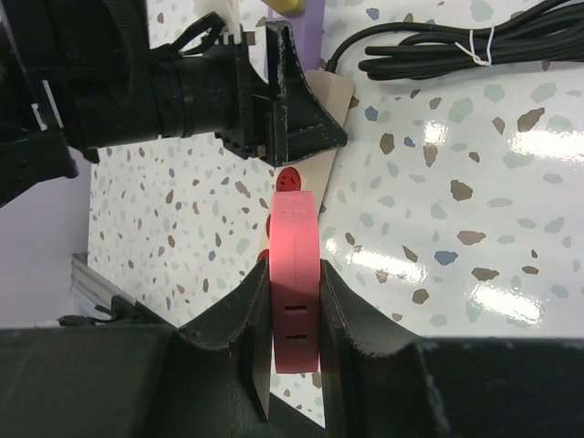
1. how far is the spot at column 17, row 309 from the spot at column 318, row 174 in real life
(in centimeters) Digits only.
71.2
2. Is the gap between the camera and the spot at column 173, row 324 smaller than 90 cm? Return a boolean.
True
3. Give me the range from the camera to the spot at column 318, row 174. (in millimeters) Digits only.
370
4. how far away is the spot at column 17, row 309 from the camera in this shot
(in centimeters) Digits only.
71.1
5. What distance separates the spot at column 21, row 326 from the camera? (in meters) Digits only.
0.724
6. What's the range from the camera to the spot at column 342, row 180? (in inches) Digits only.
14.1
